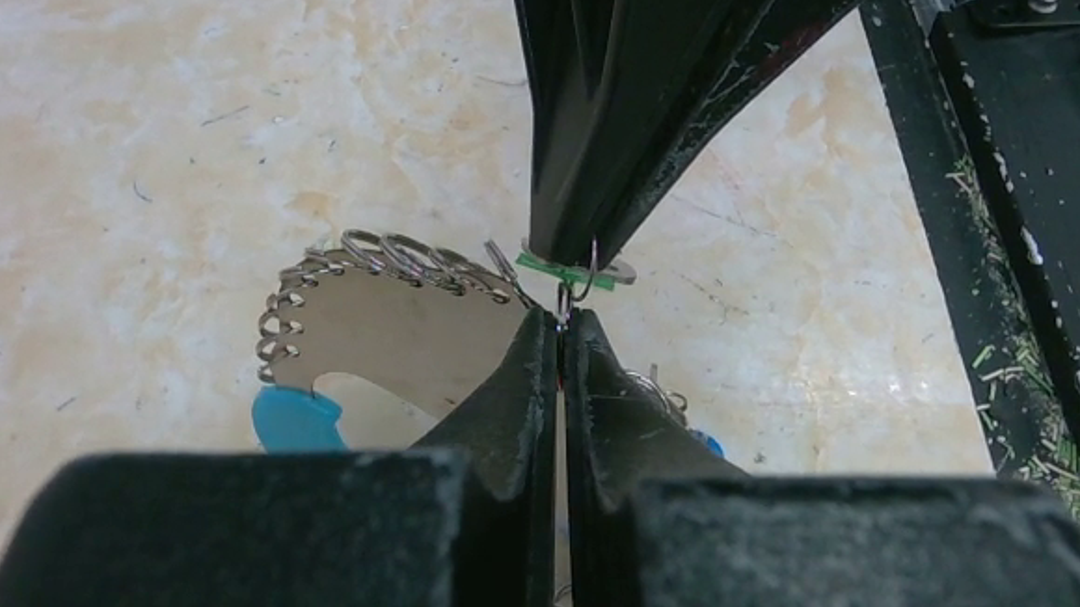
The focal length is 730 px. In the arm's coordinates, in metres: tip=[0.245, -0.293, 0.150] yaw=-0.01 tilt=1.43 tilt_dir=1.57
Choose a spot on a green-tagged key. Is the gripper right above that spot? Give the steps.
Green-tagged key: pixel (565, 272)
Where the gripper would land: (609, 487)
Error right in the picture ≈ 0.001 m
Error up in the picture ≈ 0.006 m
Picture right, in the arm's axes = (cos(yaw), sin(yaw)) = (cos(-0.01), sin(-0.01)) = (1.000, -0.010)
Picture up, in the arm's axes = (-sin(yaw), cos(yaw)) = (0.010, 1.000)
Move = error right × picture right + error up × picture up = 0.001 × (1.000, -0.010) + 0.006 × (0.010, 1.000) = (0.001, 0.006) m
New position = tip + move = (0.245, -0.293) + (0.001, 0.006) = (0.246, -0.287) m
Distance to move = √(0.001² + 0.006²) = 0.006 m
Lined up (within 0.02 m)? 0.006 < 0.02, so yes
